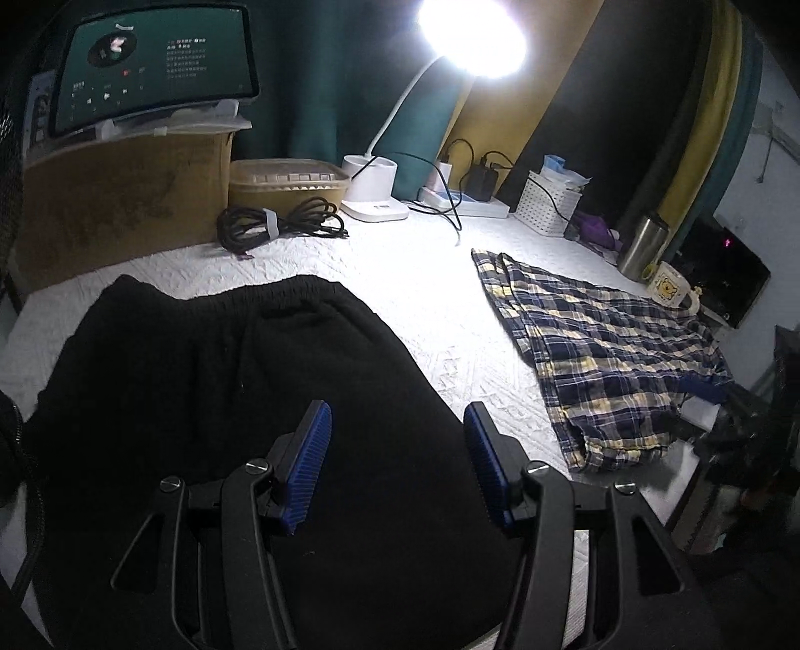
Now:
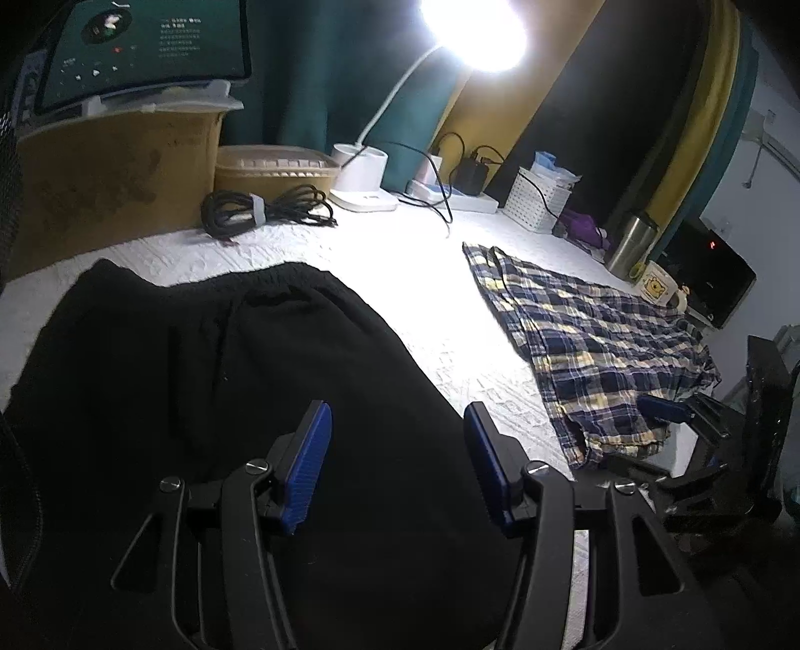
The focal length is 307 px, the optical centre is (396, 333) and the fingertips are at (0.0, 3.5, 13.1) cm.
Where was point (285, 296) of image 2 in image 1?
[295, 308]
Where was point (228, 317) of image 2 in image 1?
[244, 330]
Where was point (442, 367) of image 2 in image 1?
[445, 374]
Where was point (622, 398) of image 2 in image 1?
[625, 402]
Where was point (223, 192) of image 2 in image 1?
[237, 207]
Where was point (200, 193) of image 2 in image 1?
[216, 208]
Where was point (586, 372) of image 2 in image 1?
[589, 377]
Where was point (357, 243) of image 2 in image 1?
[369, 253]
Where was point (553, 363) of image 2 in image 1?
[556, 368]
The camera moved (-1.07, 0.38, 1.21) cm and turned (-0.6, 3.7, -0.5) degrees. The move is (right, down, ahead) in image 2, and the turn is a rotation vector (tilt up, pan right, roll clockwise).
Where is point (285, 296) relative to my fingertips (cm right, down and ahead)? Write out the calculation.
In image 1: (295, 308)
Lens distortion: too large to triangulate
Depth by eye ≈ 18.6 cm
Right of the camera ≈ -7.1 cm
Down from the camera ≈ -2.4 cm
Offset = (right, down, depth) - fingertips = (-7.1, -2.4, 18.6) - (0.0, 3.5, 13.1) = (-7.1, -5.9, 5.5) cm
Between the fingers? no
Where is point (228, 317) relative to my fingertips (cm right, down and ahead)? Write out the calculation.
In image 1: (244, 330)
Lens distortion: too large to triangulate
Depth by eye ≈ 16.6 cm
Right of the camera ≈ -10.2 cm
Down from the camera ≈ -0.9 cm
Offset = (right, down, depth) - fingertips = (-10.2, -0.9, 16.6) - (0.0, 3.5, 13.1) = (-10.2, -4.4, 3.5) cm
Between the fingers? no
